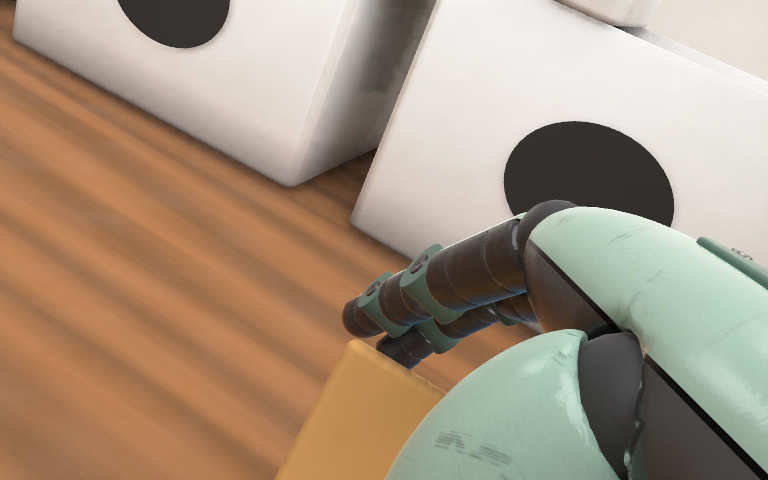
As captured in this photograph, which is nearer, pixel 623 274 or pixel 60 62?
pixel 623 274

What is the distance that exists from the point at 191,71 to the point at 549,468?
21.02 inches

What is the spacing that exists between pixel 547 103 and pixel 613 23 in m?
0.062

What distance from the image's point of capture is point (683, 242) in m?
0.090

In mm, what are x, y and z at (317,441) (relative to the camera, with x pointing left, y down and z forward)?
(15, 45, 155)

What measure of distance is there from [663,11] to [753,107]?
1.426 metres

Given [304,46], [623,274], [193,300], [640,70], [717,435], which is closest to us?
[717,435]

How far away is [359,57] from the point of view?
1.798ft

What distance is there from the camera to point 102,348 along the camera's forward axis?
12.89 inches

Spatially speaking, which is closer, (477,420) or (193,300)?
(477,420)

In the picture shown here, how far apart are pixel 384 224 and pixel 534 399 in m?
0.450

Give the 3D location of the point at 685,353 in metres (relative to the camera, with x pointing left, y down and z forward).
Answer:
(-0.030, 0.011, 0.069)

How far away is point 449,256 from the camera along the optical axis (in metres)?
0.142

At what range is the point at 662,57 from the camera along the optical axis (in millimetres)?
416

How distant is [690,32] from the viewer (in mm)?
1658

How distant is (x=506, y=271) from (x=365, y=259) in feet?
1.238

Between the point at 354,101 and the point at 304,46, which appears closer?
the point at 304,46

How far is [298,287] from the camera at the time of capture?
1.435ft

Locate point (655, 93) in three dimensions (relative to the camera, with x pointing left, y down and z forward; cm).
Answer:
(-16.7, -9.0, 42.3)

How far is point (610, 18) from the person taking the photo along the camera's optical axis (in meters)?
0.419

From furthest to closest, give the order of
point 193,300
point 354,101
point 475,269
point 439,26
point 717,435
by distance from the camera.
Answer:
point 354,101 > point 439,26 > point 193,300 > point 475,269 > point 717,435

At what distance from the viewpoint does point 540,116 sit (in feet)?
1.493

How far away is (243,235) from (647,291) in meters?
0.408
